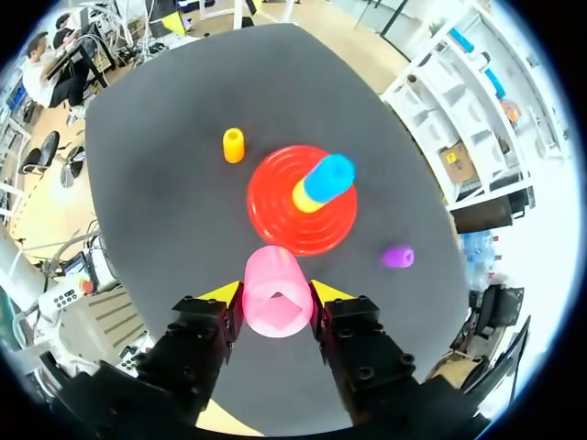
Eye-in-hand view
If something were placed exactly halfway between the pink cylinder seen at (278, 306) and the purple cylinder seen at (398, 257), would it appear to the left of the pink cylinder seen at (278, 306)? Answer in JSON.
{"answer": "no"}
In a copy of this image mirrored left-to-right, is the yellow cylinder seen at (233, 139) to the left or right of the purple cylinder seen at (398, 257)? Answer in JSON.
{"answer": "right"}
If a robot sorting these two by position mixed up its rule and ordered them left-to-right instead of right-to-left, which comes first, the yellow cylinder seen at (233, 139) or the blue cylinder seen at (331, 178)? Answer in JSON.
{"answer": "the yellow cylinder"}
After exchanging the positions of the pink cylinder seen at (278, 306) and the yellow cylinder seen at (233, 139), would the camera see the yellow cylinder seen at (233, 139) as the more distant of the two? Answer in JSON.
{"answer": "no"}
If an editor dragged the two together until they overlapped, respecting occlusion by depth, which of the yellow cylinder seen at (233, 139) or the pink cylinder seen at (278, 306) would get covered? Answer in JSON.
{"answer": "the yellow cylinder"}
